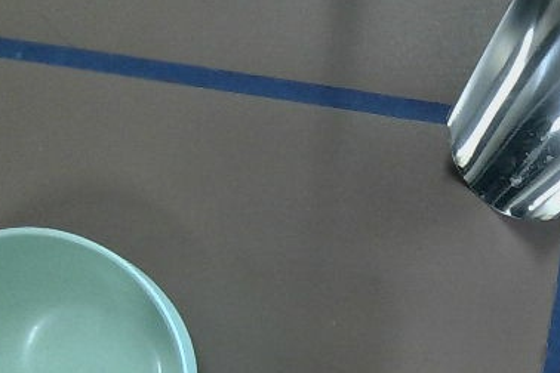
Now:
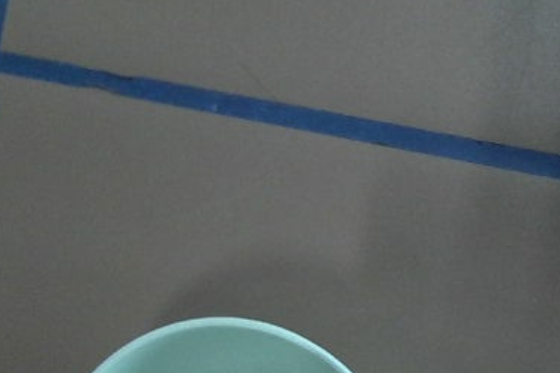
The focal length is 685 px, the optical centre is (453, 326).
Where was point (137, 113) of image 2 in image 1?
out of view
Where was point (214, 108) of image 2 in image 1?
[20, 55]
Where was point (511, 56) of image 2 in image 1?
[275, 1]
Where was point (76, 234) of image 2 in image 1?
out of view
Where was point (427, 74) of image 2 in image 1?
[205, 19]
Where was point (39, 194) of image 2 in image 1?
out of view
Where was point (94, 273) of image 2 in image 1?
out of view
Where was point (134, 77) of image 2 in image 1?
out of view
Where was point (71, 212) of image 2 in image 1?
out of view
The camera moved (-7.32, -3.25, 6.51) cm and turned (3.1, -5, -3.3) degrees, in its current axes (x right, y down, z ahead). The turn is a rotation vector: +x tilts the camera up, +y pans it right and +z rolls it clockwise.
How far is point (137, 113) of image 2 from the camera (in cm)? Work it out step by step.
In image 1: out of view, so can't triangulate
Depth ≈ 30.5 cm
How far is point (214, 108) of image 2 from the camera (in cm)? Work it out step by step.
In image 1: (20, 55)
Lens distortion: small
Corrected for the turn = (20, 55) rotated by (-3.1, 5, 3.3) degrees = (121, 88)
Parallax in x = 121 − 214 = -93 px
Pixels from centre = 121 − 453 = -332 px
Depth = (focal length × move right − pixels from centre × move ahead) ÷ parallax = (685 × (-7.32) − (-332) × 6.51) ÷ (-93) = (-5014.2 − (-2161.32)) ÷ (-93) = -2852.88 ÷ (-93) = 30.7 cm
